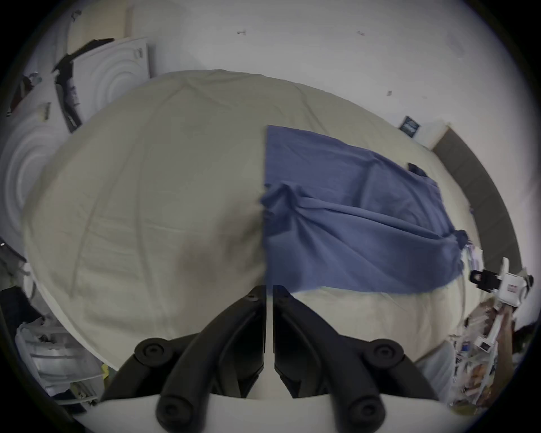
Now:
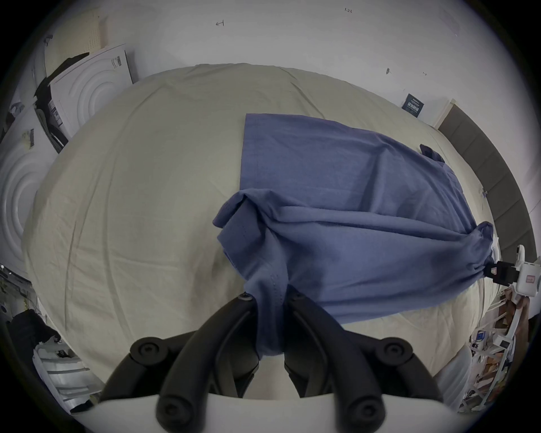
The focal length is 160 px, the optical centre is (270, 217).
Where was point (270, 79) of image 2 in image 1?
[283, 94]
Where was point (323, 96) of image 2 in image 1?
[328, 115]
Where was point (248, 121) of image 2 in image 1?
[270, 131]
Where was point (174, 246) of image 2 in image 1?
[210, 217]
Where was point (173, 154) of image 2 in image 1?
[206, 147]
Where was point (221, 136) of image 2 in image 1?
[247, 140]
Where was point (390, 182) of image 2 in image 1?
[376, 190]
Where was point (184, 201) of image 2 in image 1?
[219, 185]
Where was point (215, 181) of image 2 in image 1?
[244, 173]
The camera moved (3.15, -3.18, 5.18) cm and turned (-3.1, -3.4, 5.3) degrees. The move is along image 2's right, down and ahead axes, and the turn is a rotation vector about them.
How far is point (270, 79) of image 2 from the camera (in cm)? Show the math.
In image 1: (283, 94)
Lens distortion: too large to triangulate
Depth ≈ 37.5 cm
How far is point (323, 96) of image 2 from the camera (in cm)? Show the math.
In image 1: (328, 115)
Lens distortion: too large to triangulate
Depth ≈ 34.1 cm
